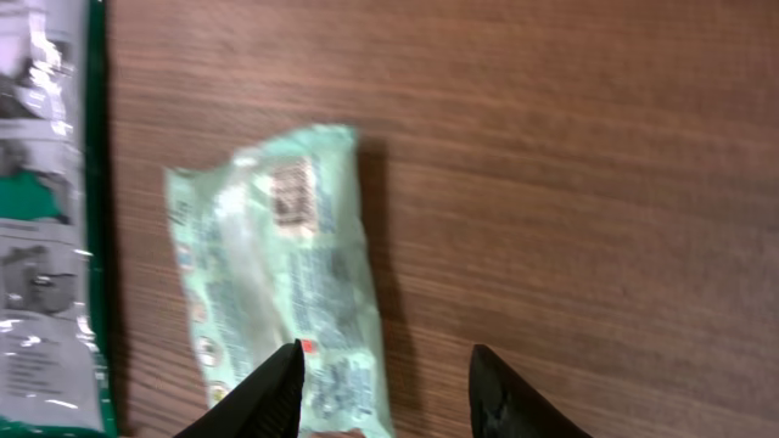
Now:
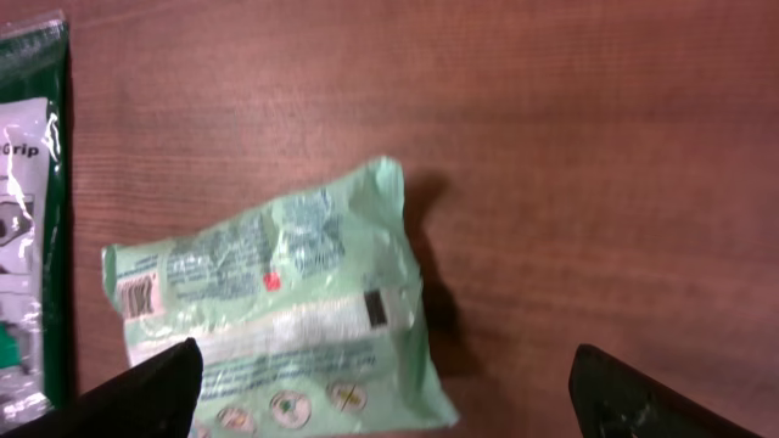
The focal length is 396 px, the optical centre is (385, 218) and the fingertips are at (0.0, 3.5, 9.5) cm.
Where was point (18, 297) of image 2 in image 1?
[54, 144]
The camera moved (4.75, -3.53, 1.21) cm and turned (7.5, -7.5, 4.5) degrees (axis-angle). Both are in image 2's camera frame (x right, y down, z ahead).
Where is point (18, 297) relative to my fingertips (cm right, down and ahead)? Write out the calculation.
Match in image 1: (54, 144)
Lens distortion: small
With the camera's turn undone = (54, 144) rotated by (-7.5, 7.5, -4.5) degrees = (134, 222)
Parallax in x = 134 - 18 = 116 px
Pixels from centre = 134 - 385 = -251 px
Depth = (focal length · move right - pixels from centre · move ahead) / parallax = (396 · 4.75 - (-251) · 1.21) / 116 = (1881 - (-303.71)) / 116 = 2184.71 / 116 = 18.8 cm
Right of the camera ≈ -17.6 cm
Down from the camera ≈ 3.8 cm
Offset = (right, down, depth) - fingertips = (-17.6, 3.8, 18.8) - (0.0, 3.5, 9.5) = (-17.6, 0.3, 9.3) cm
Between the fingers? no
